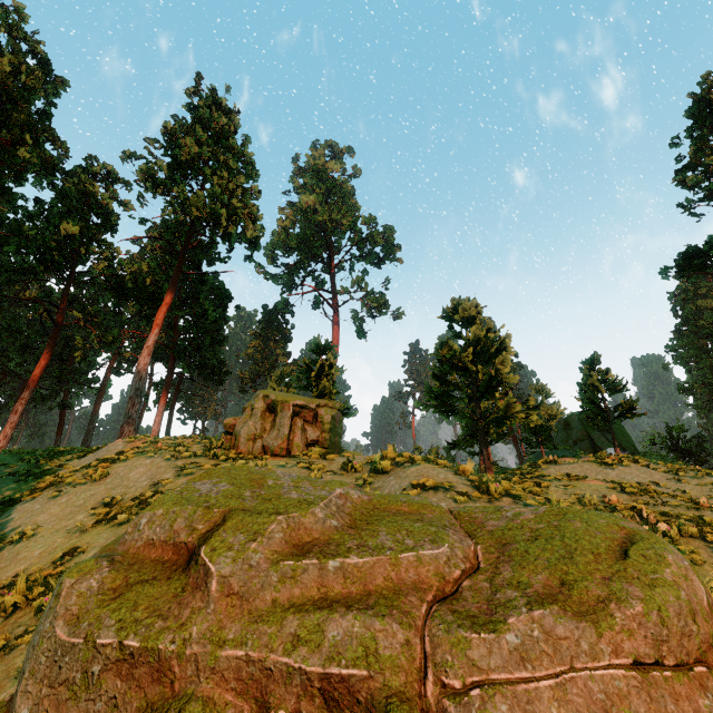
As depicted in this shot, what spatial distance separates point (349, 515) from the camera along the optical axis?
331cm

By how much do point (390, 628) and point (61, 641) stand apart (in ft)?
7.35

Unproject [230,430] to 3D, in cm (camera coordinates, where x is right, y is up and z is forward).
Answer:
(-512, -300, 1443)

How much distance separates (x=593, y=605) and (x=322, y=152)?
239 feet

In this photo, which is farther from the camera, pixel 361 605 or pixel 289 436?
pixel 289 436

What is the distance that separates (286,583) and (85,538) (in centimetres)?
846

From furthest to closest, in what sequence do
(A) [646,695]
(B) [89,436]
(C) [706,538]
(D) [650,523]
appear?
(B) [89,436] → (D) [650,523] → (C) [706,538] → (A) [646,695]

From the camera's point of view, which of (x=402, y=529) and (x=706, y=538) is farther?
(x=706, y=538)

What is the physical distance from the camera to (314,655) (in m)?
2.17

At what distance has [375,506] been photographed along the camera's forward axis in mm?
3570

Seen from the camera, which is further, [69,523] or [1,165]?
[1,165]

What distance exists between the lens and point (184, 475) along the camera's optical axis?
10.4 m

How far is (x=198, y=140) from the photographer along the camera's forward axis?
26625mm

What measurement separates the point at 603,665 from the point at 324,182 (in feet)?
211

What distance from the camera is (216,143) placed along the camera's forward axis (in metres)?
27.9

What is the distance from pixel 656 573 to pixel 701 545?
8.85m

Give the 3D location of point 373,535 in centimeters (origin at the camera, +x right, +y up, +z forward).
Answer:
(15, -151, 300)

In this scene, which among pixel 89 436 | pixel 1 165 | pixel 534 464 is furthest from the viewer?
pixel 89 436

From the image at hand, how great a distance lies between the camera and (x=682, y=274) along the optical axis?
78.2 ft

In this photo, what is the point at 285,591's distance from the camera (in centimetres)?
251

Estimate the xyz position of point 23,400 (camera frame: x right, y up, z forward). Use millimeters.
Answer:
(-24122, -3192, 25859)

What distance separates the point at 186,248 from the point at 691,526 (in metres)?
30.5

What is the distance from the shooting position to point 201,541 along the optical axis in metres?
2.89
